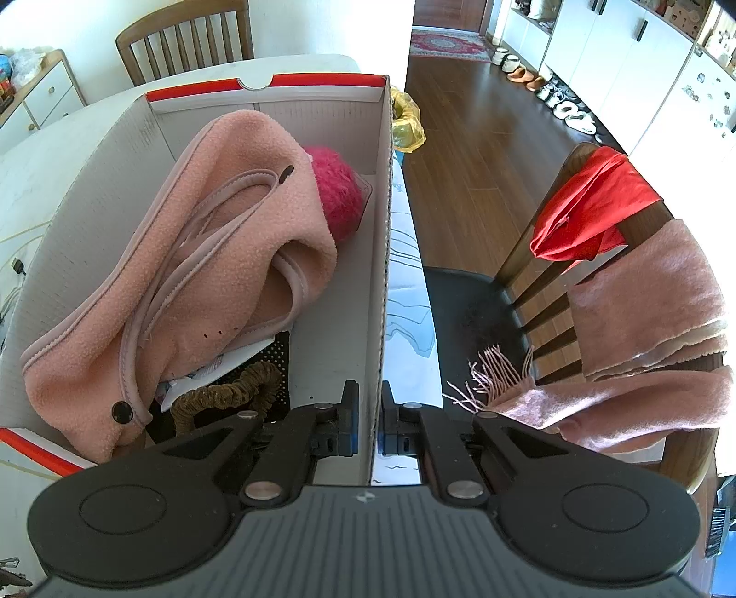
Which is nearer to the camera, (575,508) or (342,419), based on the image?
(575,508)

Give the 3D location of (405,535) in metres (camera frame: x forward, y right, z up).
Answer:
(0.046, 0.005, -0.035)

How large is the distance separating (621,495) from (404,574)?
43 millimetres

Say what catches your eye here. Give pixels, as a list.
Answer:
- pink fleece bag [184, 258]
- brown scrunchie [226, 396]
- magenta fluffy ball [341, 193]

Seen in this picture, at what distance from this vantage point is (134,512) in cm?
4.1

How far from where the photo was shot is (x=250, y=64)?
0.49 m

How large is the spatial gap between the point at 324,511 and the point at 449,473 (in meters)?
0.03

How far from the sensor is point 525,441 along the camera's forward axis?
74 mm

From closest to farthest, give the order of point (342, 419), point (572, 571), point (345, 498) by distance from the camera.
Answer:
point (572, 571) < point (345, 498) < point (342, 419)

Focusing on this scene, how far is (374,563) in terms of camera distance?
40 millimetres

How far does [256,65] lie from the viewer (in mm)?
475

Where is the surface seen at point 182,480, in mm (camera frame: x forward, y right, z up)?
(54, -38, -32)

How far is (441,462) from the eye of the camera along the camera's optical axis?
6.7cm

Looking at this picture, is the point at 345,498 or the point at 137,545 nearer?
the point at 137,545

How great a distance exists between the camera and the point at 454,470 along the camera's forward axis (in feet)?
0.21

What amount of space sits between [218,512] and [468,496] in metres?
0.04

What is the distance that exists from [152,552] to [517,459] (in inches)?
2.79

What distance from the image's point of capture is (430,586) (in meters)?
0.04
